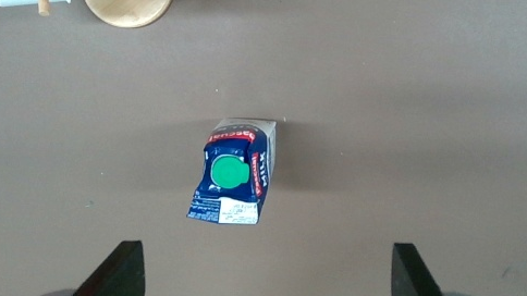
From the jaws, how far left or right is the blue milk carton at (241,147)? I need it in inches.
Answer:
1.7 in to the left.
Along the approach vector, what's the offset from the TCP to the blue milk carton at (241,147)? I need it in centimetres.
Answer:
25.3 cm.
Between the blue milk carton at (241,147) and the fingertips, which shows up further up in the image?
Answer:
The blue milk carton at (241,147).
